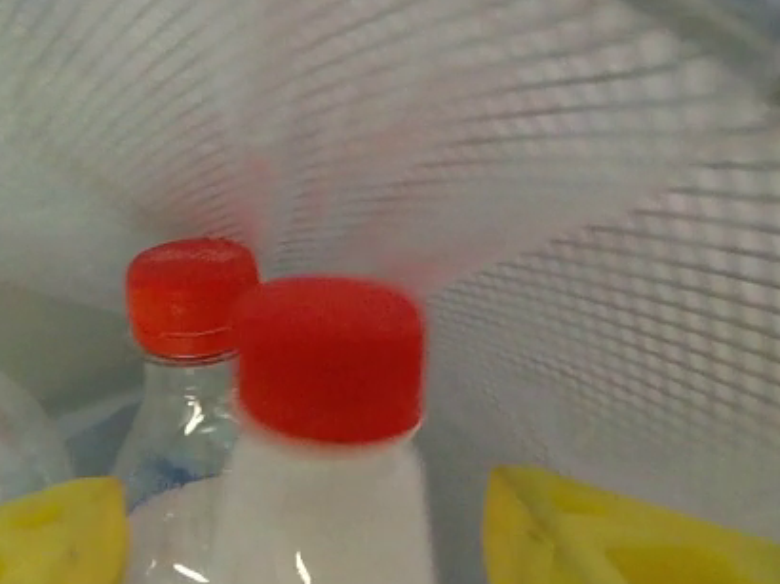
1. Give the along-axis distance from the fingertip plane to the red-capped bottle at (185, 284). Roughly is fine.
Something like 6 centimetres.
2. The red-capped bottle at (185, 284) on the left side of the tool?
Yes
